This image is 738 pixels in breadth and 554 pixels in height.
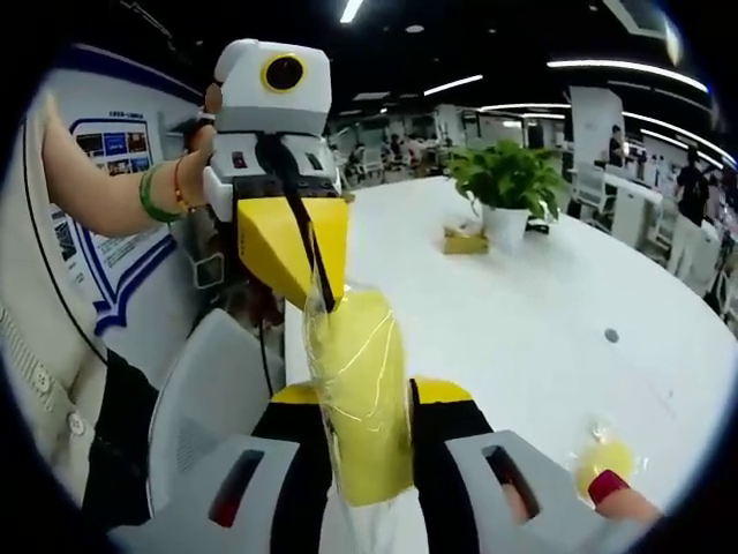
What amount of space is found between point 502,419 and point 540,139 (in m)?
5.579

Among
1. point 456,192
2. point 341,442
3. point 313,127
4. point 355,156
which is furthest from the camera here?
point 355,156

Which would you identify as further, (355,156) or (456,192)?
(355,156)

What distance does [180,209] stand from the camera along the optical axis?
0.196m

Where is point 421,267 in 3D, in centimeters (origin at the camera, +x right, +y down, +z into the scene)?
(13.4, -1.5, 64.2)

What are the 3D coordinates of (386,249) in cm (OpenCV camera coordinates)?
(5.0, -7.2, 76.7)

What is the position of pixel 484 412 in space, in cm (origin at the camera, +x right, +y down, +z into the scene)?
(16.0, 19.7, 27.5)

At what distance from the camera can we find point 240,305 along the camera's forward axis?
1703 mm

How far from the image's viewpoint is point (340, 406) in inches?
2.84

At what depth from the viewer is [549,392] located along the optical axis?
263 millimetres

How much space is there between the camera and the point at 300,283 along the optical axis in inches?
2.95

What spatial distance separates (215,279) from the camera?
1678 millimetres

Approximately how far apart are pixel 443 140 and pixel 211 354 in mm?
5903

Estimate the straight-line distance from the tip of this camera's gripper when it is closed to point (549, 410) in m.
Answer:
0.307

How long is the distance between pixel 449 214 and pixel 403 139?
5.034 m

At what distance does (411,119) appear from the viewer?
4811 millimetres

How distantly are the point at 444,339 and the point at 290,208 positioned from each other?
1.279ft

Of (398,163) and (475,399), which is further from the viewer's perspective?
(398,163)

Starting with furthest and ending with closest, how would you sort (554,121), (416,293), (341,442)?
(554,121) > (416,293) > (341,442)

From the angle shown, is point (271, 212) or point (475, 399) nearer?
point (271, 212)

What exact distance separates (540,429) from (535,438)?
14 millimetres

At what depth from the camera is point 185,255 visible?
1.669m

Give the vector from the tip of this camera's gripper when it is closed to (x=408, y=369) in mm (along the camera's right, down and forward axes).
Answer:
(50, 103, 244)

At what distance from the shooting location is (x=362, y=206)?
4.205 ft

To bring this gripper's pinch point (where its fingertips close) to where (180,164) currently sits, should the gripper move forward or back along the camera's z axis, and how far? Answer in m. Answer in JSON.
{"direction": "forward", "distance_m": 0.041}

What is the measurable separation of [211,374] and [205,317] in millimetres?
92

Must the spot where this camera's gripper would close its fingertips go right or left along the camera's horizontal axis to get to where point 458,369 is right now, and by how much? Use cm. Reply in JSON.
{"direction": "right", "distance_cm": 12.8}
